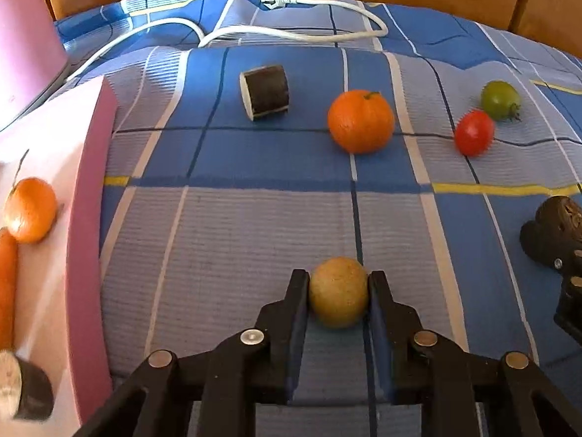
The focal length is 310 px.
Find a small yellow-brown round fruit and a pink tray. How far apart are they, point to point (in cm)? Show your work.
Small yellow-brown round fruit: pixel (339, 290), depth ≈ 10.6 cm
Pink tray: pixel (89, 201), depth ≈ 11.9 cm
Offset in the image plane ≈ 13.2 cm
Depth offset = 11.9 - 10.6 = 1.3 cm
Total distance = √(offset in the image plane² + depth offset²) = √(13.2² + 1.3²) = 13.3 cm
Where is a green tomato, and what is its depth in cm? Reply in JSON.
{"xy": [501, 101], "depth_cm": 19.8}
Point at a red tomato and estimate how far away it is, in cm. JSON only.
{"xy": [473, 133], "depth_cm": 17.1}
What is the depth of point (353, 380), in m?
0.100
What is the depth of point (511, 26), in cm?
37.1
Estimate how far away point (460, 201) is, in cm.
16.1
